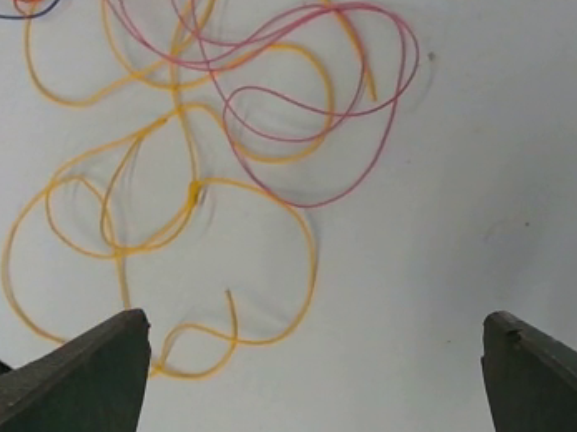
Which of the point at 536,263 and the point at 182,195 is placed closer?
the point at 536,263

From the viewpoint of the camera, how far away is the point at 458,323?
0.276 meters

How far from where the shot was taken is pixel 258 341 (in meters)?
0.323

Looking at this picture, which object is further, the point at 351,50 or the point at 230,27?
the point at 230,27

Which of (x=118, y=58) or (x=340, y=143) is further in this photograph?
(x=118, y=58)

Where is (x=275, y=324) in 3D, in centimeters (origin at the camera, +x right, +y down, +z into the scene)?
(-0.6, 5.4, 31.9)

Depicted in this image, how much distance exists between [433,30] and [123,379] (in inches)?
8.46

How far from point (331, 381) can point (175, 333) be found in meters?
0.093

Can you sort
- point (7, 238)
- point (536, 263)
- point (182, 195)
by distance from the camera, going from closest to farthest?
point (536, 263)
point (182, 195)
point (7, 238)

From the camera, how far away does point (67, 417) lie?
0.333 feet

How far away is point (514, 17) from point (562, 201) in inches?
3.11

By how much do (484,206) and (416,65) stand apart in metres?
0.069

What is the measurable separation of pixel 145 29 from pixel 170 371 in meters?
0.185

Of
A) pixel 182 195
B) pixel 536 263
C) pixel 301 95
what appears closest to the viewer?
pixel 536 263

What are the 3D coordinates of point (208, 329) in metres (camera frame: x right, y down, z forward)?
(-0.038, 0.055, 0.315)

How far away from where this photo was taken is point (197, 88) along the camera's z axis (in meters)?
0.343

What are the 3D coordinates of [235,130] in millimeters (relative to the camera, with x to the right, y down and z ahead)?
(-26, -43, 332)

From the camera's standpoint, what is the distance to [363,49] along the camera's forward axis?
30.0 cm

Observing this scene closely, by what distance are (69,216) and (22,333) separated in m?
0.082

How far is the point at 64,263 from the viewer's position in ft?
1.267

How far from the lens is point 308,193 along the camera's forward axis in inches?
12.27

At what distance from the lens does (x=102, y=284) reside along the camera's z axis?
0.372 meters

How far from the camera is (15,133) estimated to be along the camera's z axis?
40.6cm
